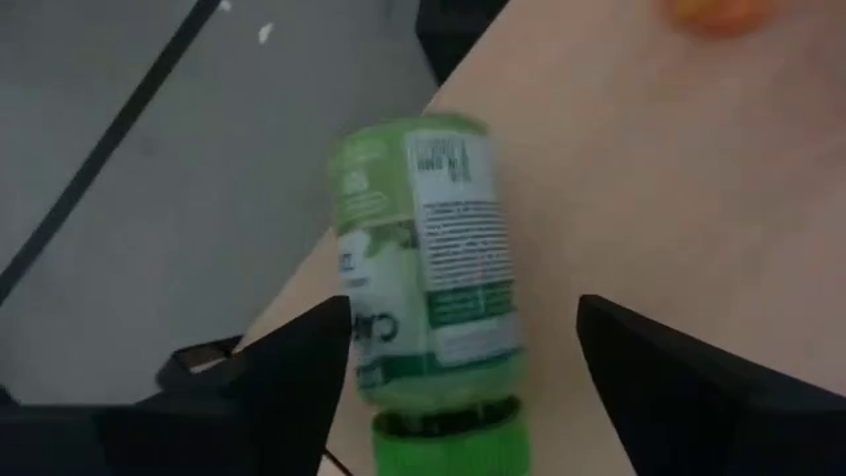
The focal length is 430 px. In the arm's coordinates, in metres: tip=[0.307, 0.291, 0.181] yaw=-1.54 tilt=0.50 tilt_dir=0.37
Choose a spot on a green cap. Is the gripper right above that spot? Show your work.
Green cap: pixel (471, 442)
Where the gripper would land: (466, 316)
Error right in the image ≈ 0.001 m
Error up in the image ≈ -0.028 m
Image right, in the arm's axes = (cos(yaw), sin(yaw)) = (cos(-1.54), sin(-1.54)) = (0.031, -1.000)
Image up, in the arm's axes = (-sin(yaw), cos(yaw)) = (1.000, 0.031)
Move = error right × image right + error up × image up = 0.001 × (0.031, -1.000) + (-0.028) × (1.000, 0.031) = (-0.028, -0.002) m
Goal = tip + move = (0.307, 0.291) + (-0.028, -0.002) = (0.279, 0.289) m
Distance to move = √((-0.028)² + (-0.002)²) = 0.028 m
Lined up (within 0.02 m)? 0.028 ≥ 0.02, so no
